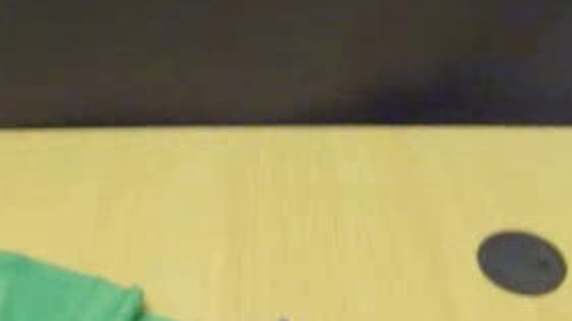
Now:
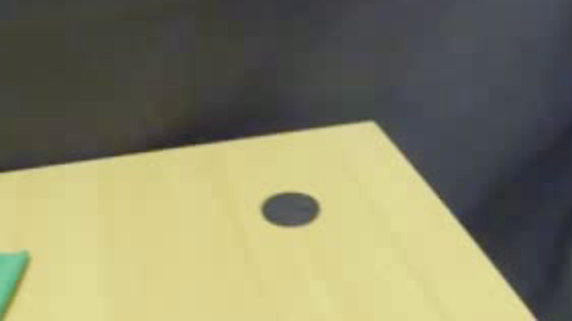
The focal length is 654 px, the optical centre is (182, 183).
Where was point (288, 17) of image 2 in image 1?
out of view
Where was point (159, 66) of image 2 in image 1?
[350, 4]
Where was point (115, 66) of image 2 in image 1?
out of view
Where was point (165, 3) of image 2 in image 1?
out of view
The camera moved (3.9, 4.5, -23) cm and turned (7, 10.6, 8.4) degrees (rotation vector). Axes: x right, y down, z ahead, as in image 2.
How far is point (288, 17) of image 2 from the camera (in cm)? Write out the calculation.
In image 1: out of view, so can't triangulate
Estimated depth ≈ 63.9 cm
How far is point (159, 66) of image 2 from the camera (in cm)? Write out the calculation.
In image 1: (350, 4)
Lens distortion: too large to triangulate
Estimated depth ≈ 65.8 cm
